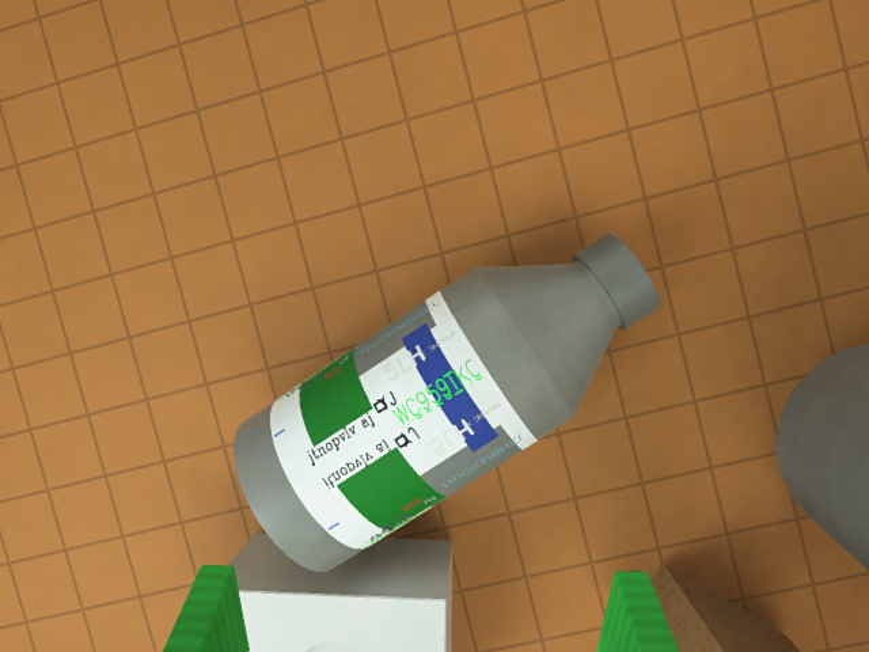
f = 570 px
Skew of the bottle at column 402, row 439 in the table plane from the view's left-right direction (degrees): 34°
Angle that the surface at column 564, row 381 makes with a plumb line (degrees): 48°
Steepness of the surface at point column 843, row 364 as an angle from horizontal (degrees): 84°
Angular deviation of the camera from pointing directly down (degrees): 5°
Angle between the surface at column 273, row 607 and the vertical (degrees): 90°
